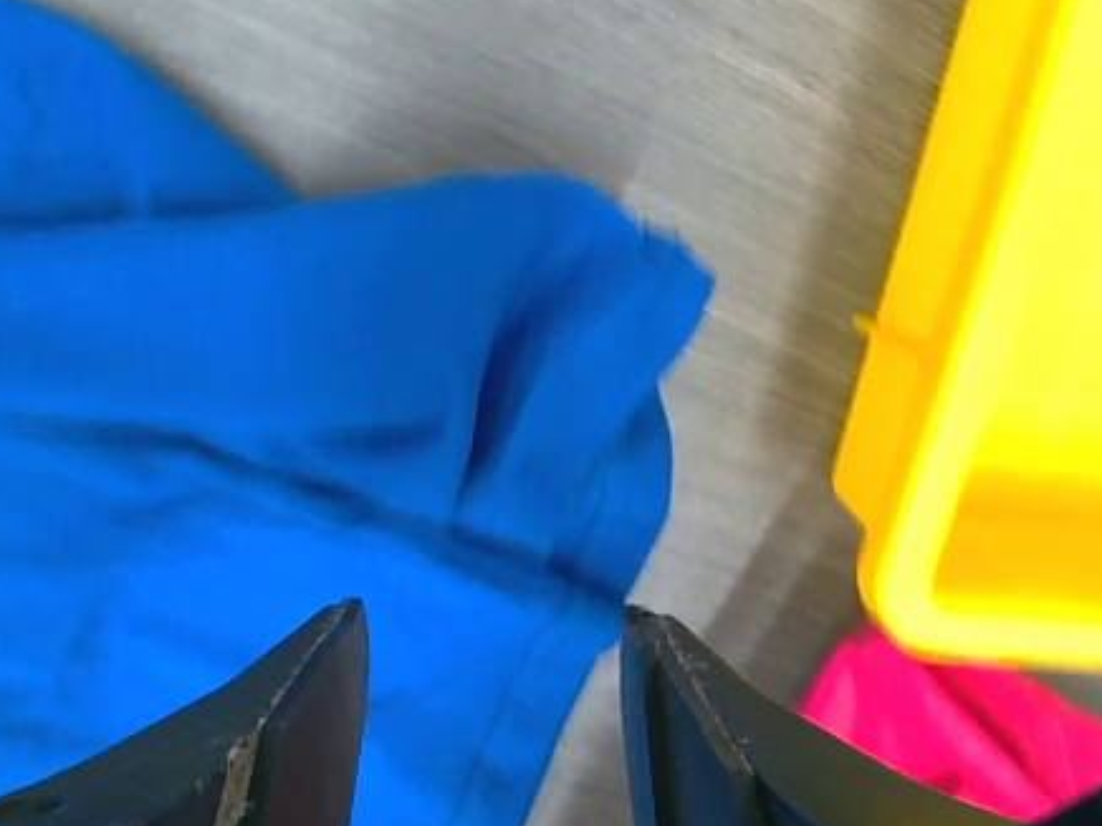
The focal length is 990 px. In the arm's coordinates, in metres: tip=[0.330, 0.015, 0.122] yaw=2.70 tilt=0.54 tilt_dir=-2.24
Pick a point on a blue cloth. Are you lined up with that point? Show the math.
Blue cloth: at (77, 405)
Where the gripper would land: (470, 521)
Offset right in the picture ≈ -0.077 m
Offset up in the picture ≈ 0.019 m
Picture right, in the arm's axes = (cos(yaw), sin(yaw)) = (cos(2.70), sin(2.70)) = (-0.904, 0.427)
Picture up, in the arm's axes = (-sin(yaw), cos(yaw)) = (-0.427, -0.904)
Move = offset right · picture right + offset up · picture up = -0.077 · (-0.904, 0.427) + 0.019 · (-0.427, -0.904) = (0.061, -0.050) m
New position = tip + move = (0.330, 0.015) + (0.061, -0.050) = (0.391, -0.035) m
Distance to move = √(0.061² + (-0.050)²) = 0.079 m
Lined up (within 0.02 m)? 0.079 ≥ 0.02, so no
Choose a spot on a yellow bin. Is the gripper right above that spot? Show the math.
Yellow bin: at (1077, 473)
Where the gripper would land: (470, 521)
Offset right in the picture ≈ 0.177 m
Offset up in the picture ≈ -0.017 m (measured in the arm's xy plane; from this camera angle, the point appears above the landing spot)
Picture right, in the arm's axes = (cos(yaw), sin(yaw)) = (cos(2.70), sin(2.70)) = (-0.904, 0.427)
Picture up, in the arm's axes = (-sin(yaw), cos(yaw)) = (-0.427, -0.904)
Move = offset right · picture right + offset up · picture up = 0.177 · (-0.904, 0.427) + (-0.017) · (-0.427, -0.904) = (-0.153, 0.091) m
New position = tip + move = (0.330, 0.015) + (-0.153, 0.091) = (0.177, 0.106) m
Distance to move = √((-0.153)² + 0.091²) = 0.178 m
Lined up (within 0.02 m)? 0.178 ≥ 0.02, so no
